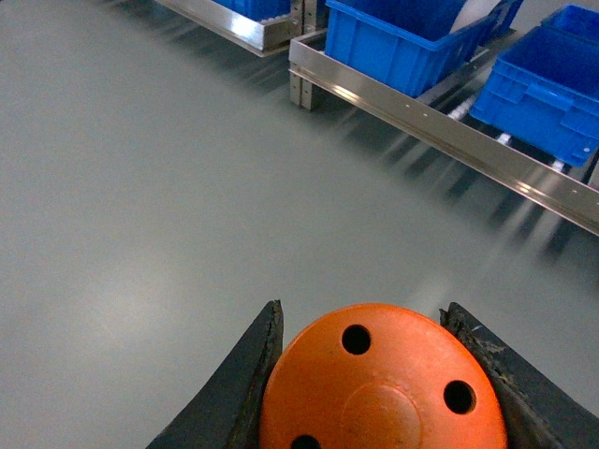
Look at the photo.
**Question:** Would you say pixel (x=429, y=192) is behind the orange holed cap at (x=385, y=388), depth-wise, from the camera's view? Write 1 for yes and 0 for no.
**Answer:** 1

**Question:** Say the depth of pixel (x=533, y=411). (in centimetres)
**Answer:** 6.6 centimetres

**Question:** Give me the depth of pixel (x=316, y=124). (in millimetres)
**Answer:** 1538 millimetres

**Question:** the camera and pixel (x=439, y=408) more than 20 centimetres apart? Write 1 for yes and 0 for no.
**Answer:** 0

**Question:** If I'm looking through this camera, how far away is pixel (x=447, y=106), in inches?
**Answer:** 45.1 inches

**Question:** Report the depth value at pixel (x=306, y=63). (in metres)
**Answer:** 1.214 metres

